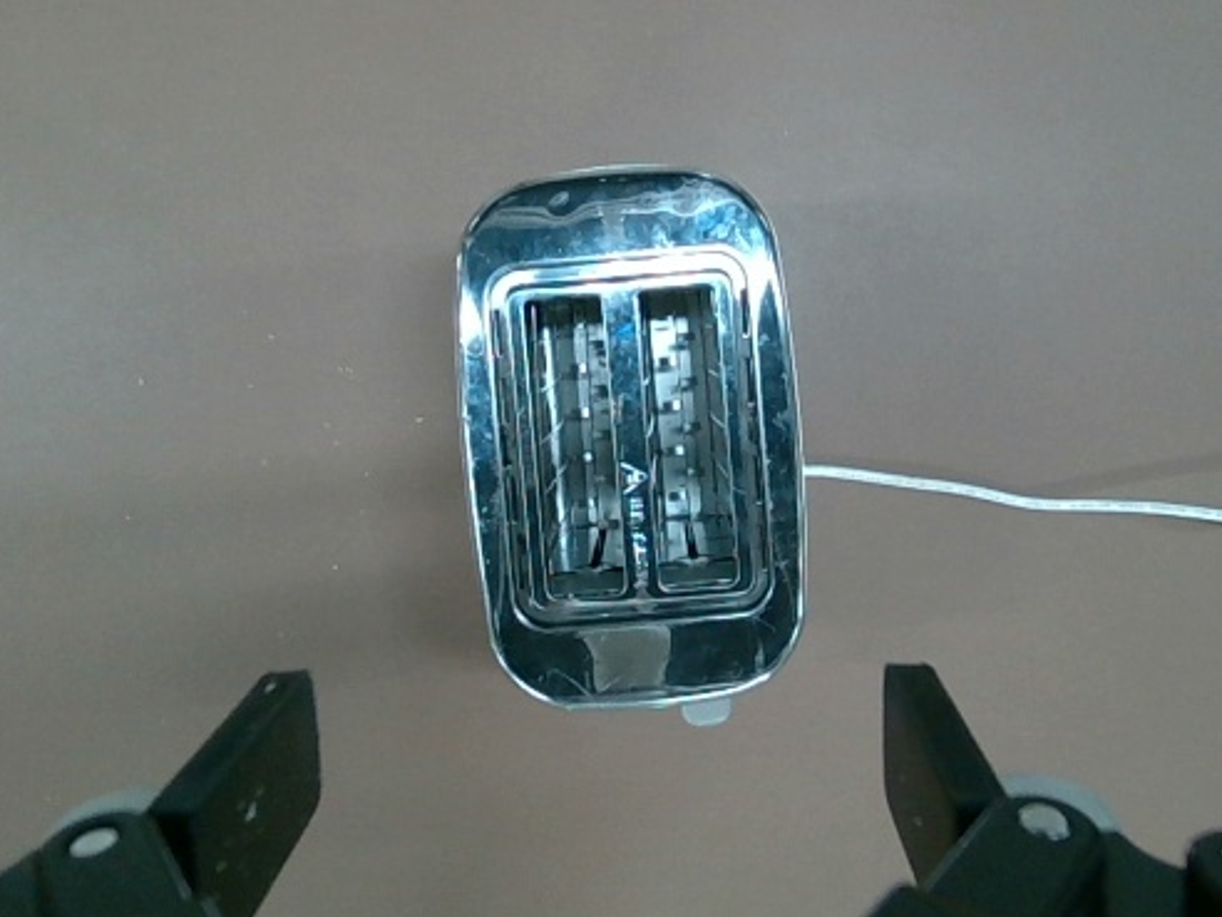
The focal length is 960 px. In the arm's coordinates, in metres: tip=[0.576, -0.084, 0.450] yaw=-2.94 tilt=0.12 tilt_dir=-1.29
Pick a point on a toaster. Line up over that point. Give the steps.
Toaster: at (629, 456)
Going straight down, the gripper lands at: (642, 465)
Gap right in the picture ≈ -0.006 m
Gap up in the picture ≈ 0.004 m
Picture right, in the arm's axes = (cos(yaw), sin(yaw)) = (cos(-2.94), sin(-2.94)) = (-0.980, -0.200)
Picture up, in the arm's axes = (-sin(yaw), cos(yaw)) = (0.200, -0.980)
Move = gap right × picture right + gap up × picture up = -0.006 × (-0.980, -0.200) + 0.004 × (0.200, -0.980) = (0.007, -0.003) m
New position = tip + move = (0.576, -0.084) + (0.007, -0.003) = (0.583, -0.087) m
Distance to move = √(0.007² + (-0.003)²) = 0.008 m
Lined up to begin with (within 0.02 m)? 0.008 < 0.02, so yes
